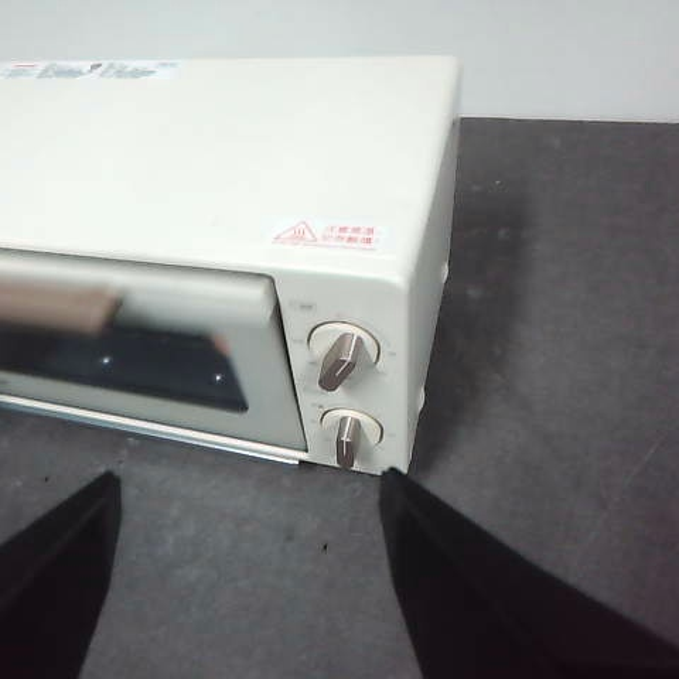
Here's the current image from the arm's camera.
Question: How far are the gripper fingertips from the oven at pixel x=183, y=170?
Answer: 274 millimeters

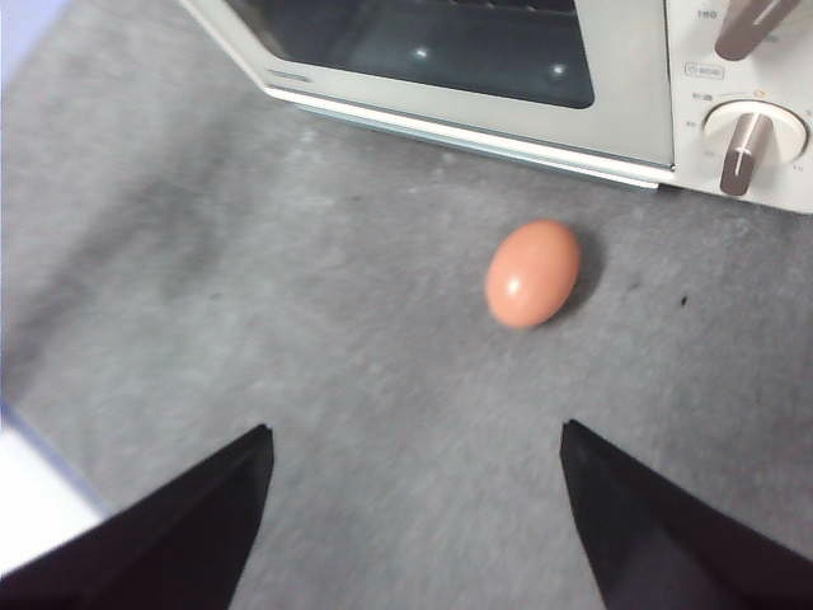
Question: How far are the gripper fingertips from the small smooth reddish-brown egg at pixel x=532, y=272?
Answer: 175 millimeters

